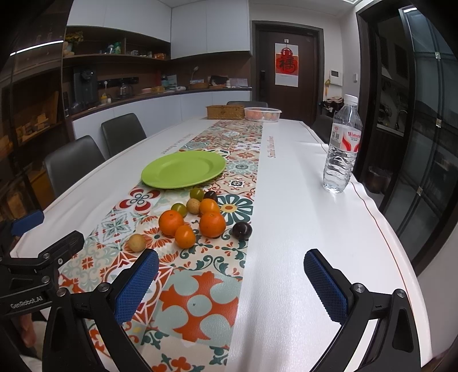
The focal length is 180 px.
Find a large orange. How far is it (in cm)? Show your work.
Position in the image: (212, 224)
Endpoints: (199, 224), (225, 224)
Apparent size = 225 − 199 = 26 px
Physical size ≈ 3.8 cm
Depth = focal length × physical size ÷ apparent size = 180 × 3.8 ÷ 26 = 26.3 cm
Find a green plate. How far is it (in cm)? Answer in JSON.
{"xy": [183, 168], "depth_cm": 44.6}
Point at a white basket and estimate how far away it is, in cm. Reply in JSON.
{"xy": [253, 114], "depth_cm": 104.8}
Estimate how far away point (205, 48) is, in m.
1.523
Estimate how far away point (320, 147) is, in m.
0.639
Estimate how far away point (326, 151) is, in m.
0.601
